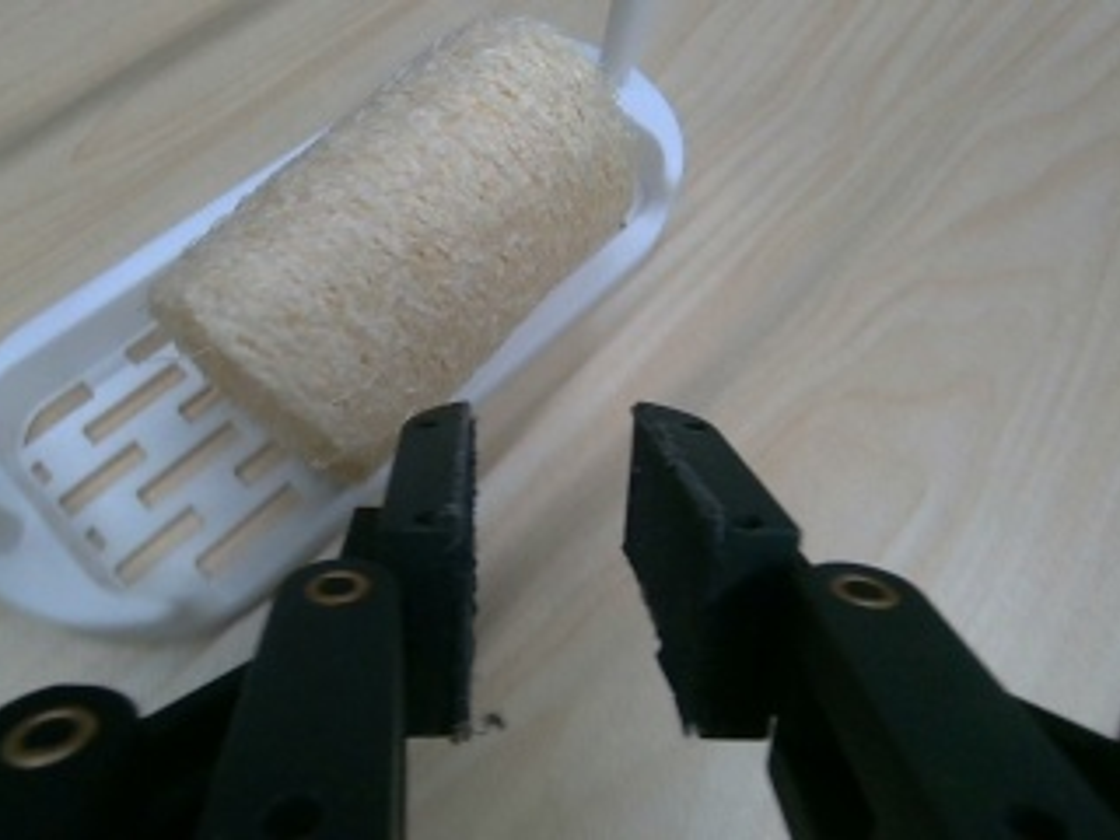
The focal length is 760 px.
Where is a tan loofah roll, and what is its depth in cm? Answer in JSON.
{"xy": [355, 288], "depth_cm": 11.5}
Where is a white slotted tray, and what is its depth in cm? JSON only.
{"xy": [169, 512], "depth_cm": 14.3}
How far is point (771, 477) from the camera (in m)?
0.153
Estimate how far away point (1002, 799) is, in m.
0.048
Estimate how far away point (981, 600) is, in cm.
14.6
